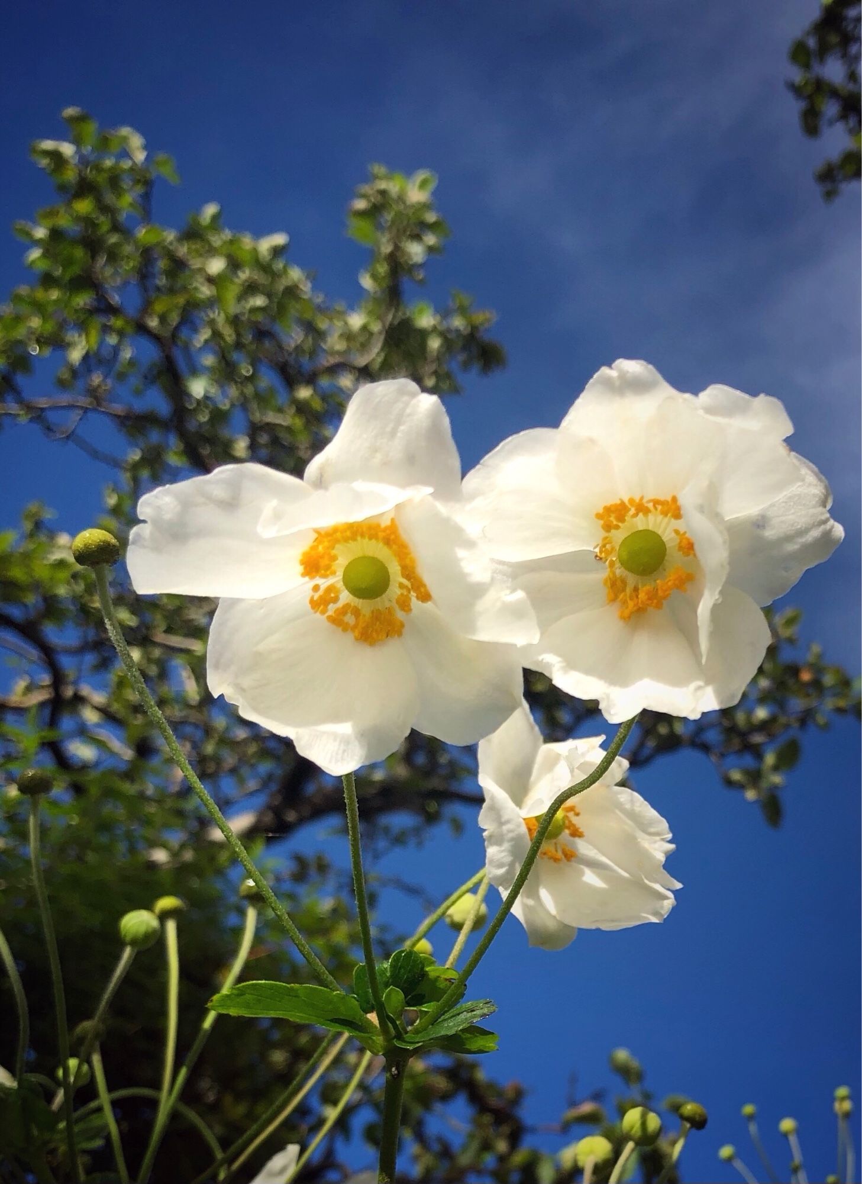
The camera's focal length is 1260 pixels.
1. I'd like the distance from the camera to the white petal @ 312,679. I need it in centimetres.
I'd estimate 23.1 cm.
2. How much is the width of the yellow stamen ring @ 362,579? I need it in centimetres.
2.4 cm
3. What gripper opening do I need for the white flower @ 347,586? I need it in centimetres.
My estimate is 7.1 cm.
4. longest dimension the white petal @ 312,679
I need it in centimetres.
Maybe 4.0 cm.
